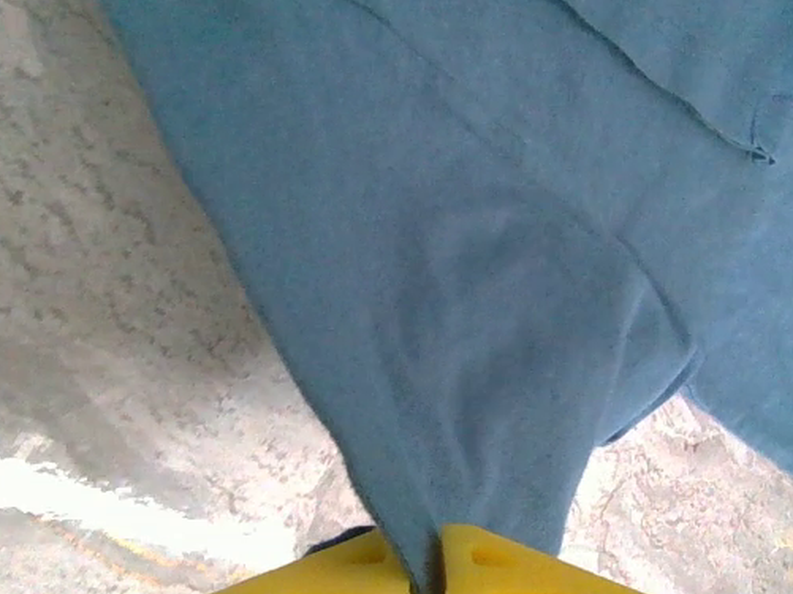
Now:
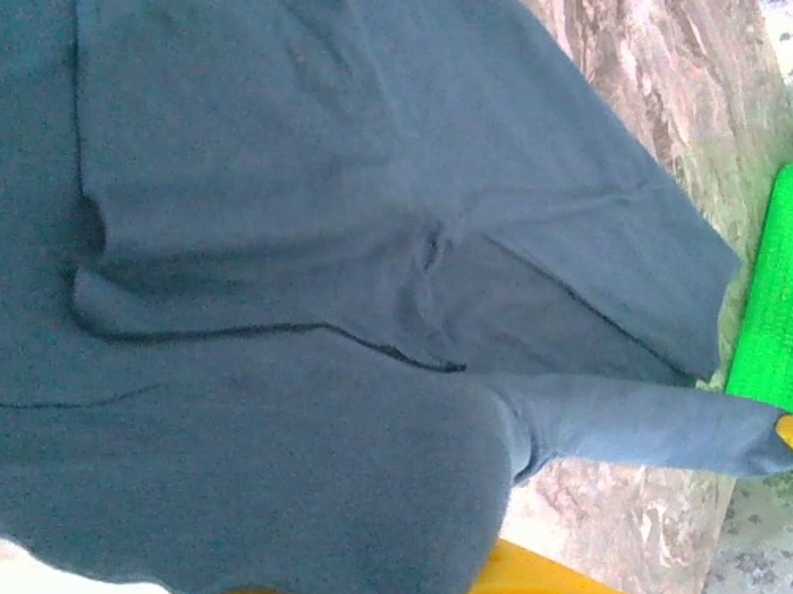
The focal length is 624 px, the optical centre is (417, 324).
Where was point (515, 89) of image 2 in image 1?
out of view
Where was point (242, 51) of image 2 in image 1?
out of view
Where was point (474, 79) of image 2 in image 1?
out of view
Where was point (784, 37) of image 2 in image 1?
out of view
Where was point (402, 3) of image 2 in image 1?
out of view
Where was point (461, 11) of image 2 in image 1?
out of view
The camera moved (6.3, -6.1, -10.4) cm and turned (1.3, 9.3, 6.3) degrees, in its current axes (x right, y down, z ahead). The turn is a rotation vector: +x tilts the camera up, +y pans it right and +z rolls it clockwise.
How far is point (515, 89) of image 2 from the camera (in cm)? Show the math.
In image 1: out of view, so can't triangulate
Depth: about 36.4 cm
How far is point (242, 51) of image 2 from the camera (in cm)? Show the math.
In image 1: out of view, so can't triangulate
Depth: about 24.6 cm
